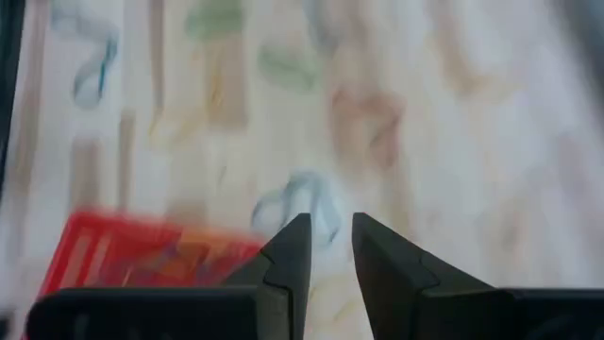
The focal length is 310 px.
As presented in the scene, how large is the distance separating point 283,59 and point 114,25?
0.639ft

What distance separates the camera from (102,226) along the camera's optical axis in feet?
0.831

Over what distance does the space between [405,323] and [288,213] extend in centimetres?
25.5

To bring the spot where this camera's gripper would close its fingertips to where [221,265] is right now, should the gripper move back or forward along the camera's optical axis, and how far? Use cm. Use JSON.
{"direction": "forward", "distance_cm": 18.0}

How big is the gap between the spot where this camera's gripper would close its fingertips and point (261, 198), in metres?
0.215

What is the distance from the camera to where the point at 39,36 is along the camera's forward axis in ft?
1.074

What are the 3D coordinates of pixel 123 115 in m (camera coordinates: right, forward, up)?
(-0.188, 0.318, 0.059)

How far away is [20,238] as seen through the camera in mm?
272

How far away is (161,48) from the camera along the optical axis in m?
0.346

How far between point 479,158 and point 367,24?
0.224 meters

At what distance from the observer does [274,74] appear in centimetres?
36.0

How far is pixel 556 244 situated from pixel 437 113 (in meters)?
0.206

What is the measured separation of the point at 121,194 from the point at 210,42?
7.78 inches

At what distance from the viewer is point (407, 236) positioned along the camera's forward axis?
1.085ft

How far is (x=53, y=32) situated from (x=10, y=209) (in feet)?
0.635

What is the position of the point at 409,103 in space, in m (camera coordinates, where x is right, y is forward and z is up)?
(0.132, 0.379, 0.085)

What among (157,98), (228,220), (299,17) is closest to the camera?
(228,220)

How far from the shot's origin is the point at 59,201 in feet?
0.936

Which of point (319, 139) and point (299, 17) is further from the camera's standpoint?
point (299, 17)

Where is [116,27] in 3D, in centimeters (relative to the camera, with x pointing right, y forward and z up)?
(-21.2, 34.5, 16.4)

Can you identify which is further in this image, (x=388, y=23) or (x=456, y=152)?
(x=388, y=23)

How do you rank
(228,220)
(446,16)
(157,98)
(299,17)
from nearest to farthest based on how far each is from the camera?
(228,220) < (157,98) < (299,17) < (446,16)

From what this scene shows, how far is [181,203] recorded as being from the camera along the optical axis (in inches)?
11.90

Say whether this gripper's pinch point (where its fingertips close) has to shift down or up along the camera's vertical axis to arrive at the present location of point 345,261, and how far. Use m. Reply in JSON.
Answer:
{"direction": "down", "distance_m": 0.073}

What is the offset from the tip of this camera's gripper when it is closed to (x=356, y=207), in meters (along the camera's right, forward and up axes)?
(0.047, 0.221, -0.020)

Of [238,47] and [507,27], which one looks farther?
[507,27]

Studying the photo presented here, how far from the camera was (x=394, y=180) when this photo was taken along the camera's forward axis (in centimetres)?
34.7
